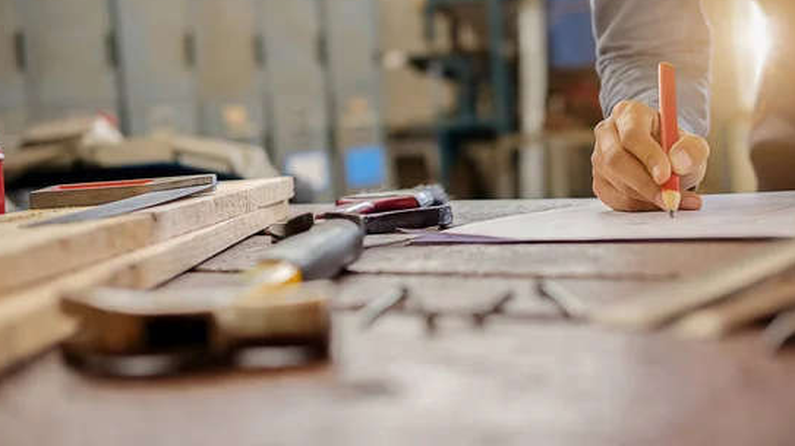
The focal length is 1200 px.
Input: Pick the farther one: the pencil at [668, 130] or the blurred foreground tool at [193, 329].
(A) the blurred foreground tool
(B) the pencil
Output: B
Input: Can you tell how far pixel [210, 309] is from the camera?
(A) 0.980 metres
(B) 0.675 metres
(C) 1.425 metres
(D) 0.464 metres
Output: B
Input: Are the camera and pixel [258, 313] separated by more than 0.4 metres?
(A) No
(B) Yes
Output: B
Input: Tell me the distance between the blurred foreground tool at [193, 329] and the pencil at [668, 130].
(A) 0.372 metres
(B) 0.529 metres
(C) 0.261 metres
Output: B
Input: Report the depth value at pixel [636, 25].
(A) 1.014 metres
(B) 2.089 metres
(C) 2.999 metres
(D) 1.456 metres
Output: D
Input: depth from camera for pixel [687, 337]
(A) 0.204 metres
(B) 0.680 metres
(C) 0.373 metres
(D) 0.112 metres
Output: B
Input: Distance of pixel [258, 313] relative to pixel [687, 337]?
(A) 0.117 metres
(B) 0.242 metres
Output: B
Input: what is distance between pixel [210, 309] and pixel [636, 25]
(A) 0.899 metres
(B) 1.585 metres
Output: A
